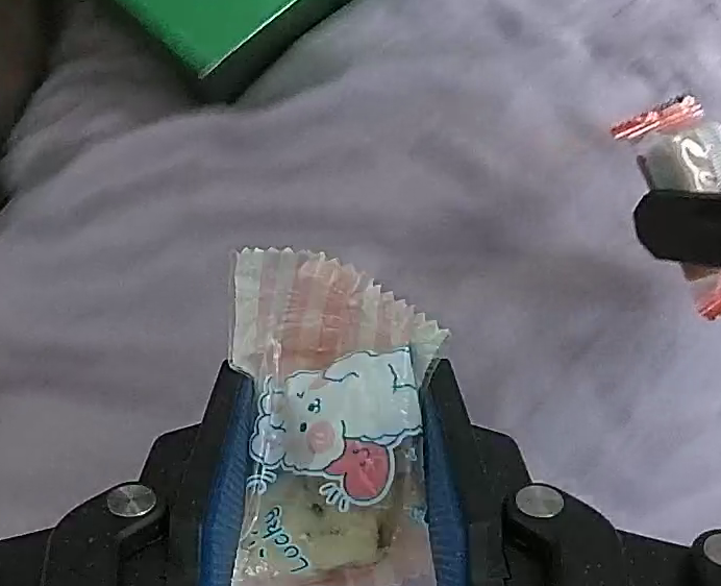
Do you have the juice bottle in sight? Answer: no
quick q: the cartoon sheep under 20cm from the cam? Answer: yes
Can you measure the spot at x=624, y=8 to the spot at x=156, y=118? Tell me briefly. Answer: The spot at x=156, y=118 lies at a distance from the spot at x=624, y=8 of about 19.5cm.
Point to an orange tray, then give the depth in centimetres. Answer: There isn't an orange tray in this view.
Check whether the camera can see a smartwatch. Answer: no
